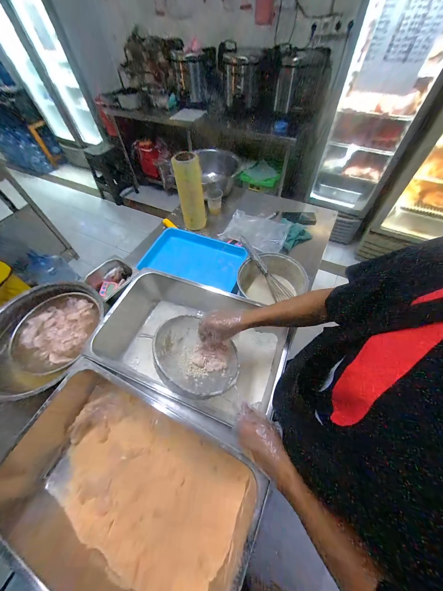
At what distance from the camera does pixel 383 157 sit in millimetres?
1447

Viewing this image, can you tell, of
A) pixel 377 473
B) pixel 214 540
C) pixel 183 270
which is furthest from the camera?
pixel 183 270

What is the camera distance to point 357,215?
6.008 ft

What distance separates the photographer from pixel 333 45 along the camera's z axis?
1.084 m

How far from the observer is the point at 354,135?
56.74 inches

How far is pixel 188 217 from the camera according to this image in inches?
45.65

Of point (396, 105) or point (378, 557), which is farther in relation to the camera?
point (396, 105)

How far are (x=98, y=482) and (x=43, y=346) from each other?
1.329 feet

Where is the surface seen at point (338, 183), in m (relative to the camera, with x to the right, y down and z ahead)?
(0.954, -0.913, 1.741)

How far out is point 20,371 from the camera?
625 mm

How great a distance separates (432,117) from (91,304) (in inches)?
77.36

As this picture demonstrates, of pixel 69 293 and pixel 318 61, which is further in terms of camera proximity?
pixel 318 61

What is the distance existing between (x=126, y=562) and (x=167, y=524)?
0.296 feet

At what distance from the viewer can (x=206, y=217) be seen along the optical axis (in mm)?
1157

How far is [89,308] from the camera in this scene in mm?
733

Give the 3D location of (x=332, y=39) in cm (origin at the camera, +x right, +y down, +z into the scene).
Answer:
(54.7, -126.7, 105.7)

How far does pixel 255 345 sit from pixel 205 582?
0.520 metres

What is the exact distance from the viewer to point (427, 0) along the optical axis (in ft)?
2.777

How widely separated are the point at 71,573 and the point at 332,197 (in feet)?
7.735

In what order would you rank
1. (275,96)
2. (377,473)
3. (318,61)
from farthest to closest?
1. (275,96)
2. (318,61)
3. (377,473)

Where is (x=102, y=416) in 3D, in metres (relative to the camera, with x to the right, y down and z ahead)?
(-0.324, 0.328, 0.582)

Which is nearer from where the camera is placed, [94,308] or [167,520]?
[167,520]

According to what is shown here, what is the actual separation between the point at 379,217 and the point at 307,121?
0.956 meters
